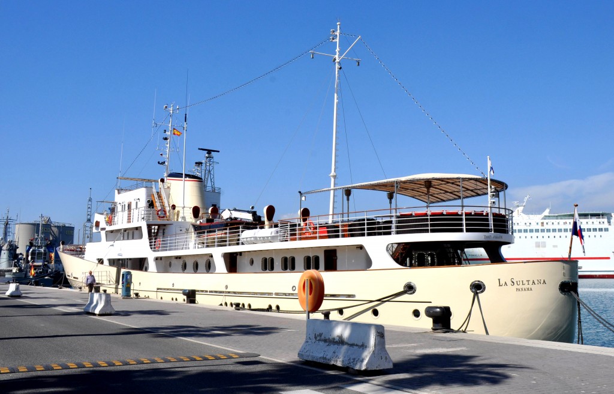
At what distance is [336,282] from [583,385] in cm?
1061

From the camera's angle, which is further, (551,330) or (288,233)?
(288,233)

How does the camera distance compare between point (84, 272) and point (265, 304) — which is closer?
point (265, 304)

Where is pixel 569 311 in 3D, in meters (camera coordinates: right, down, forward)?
(7.02, 3.05, 14.17)

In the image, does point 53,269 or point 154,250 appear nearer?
point 154,250

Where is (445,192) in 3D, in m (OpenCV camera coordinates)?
(5.24, -0.17, 20.02)

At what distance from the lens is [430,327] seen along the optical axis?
15.1 m

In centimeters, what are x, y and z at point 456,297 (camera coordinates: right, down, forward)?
(418, 280, 1482)

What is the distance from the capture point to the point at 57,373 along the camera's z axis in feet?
25.5

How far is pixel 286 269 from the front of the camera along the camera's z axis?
67.9ft

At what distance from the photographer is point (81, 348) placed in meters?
10.1

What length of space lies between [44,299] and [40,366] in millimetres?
17874

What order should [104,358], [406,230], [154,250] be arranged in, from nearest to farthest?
[104,358] → [406,230] → [154,250]

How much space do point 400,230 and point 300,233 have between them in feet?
17.6

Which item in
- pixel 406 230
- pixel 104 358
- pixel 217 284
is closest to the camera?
pixel 104 358

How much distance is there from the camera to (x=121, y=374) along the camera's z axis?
7.75m

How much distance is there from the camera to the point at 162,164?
33.9m

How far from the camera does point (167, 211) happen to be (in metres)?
29.8

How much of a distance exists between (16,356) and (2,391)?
9.57 ft

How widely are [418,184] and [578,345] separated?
8445mm

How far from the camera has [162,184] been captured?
1206 inches

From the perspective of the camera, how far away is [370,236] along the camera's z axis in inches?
682

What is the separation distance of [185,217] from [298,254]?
38.2 ft
